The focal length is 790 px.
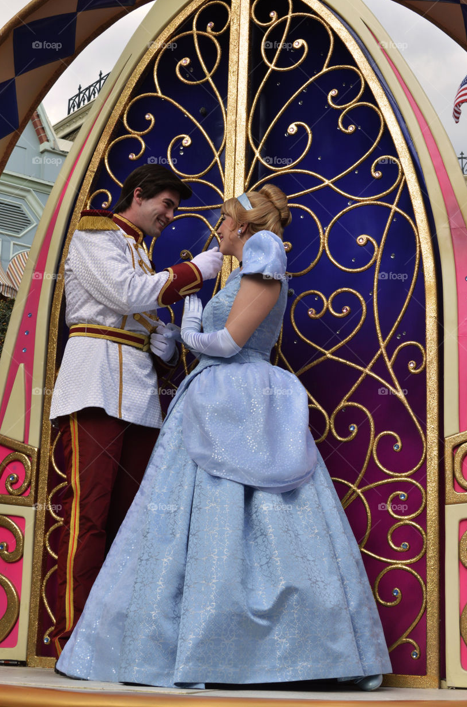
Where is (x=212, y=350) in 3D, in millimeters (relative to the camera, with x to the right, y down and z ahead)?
(-54, -7, 2051)

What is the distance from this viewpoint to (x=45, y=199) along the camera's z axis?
9.15 m

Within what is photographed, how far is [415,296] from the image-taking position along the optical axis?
2.34 m

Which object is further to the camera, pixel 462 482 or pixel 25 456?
pixel 25 456

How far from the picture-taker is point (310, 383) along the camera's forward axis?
8.04 feet

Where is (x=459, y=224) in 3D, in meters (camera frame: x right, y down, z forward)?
(0.65, -0.37, 2.28)

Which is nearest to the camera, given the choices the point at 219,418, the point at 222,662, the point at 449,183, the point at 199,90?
the point at 222,662

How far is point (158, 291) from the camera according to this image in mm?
2204

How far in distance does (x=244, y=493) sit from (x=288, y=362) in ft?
2.27

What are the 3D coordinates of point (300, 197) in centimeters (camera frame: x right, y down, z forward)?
(22, -50, 258)

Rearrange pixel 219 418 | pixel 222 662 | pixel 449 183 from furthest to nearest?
pixel 449 183 > pixel 219 418 > pixel 222 662

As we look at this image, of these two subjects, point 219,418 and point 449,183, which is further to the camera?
point 449,183

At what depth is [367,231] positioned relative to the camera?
8.04 ft

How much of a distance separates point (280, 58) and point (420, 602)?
1786 mm

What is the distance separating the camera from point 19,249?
874 cm

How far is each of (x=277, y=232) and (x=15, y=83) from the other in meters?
1.13

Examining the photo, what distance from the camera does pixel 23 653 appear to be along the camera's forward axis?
7.74 feet

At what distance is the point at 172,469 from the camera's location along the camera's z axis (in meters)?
1.96

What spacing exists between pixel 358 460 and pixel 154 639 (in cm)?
89

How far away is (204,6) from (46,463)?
162 centimetres

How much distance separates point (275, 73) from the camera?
2683 millimetres

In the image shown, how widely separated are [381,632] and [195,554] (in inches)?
20.1
